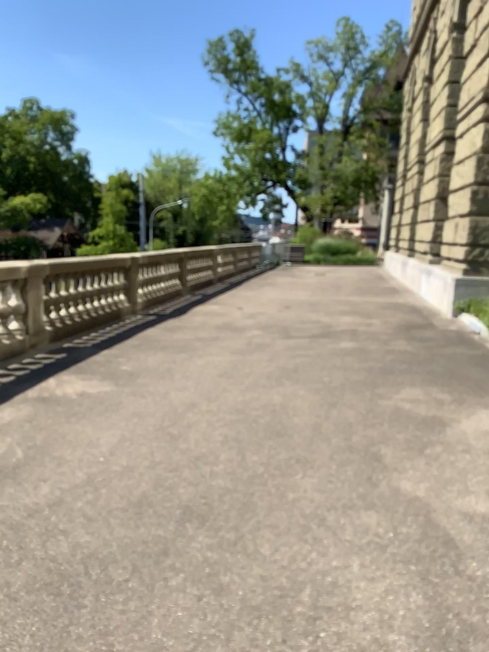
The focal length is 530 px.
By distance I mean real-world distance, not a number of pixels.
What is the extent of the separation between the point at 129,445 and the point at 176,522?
1.04m

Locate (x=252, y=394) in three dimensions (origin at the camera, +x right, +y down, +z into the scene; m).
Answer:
(0.08, 0.69, 4.80)

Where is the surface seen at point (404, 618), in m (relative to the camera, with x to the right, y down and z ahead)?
(0.62, 1.15, 2.04)

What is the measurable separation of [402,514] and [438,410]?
1654mm

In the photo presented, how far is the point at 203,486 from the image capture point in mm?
3049

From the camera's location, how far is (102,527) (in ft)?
8.65

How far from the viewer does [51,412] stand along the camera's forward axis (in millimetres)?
4387

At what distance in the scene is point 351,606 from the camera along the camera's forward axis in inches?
83.3

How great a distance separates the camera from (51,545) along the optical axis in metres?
2.49

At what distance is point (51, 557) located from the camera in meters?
2.40

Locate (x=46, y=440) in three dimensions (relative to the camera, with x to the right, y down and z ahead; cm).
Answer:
(-137, 85, 369)

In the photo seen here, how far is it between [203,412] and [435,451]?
1.80m

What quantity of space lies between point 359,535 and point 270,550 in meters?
0.46

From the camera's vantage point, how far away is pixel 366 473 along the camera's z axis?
3219mm

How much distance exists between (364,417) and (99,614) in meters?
2.58

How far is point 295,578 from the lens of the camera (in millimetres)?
2277

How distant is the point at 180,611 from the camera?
2.09 meters
